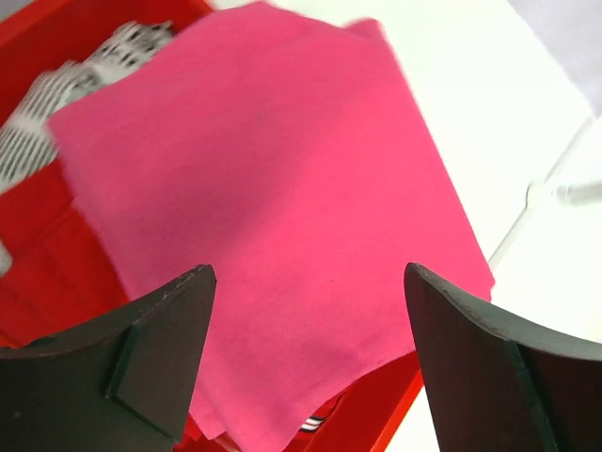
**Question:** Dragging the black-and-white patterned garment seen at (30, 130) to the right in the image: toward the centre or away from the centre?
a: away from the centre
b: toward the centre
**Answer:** b

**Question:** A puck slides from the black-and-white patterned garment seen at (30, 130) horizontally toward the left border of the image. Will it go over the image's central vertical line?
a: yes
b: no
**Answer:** b

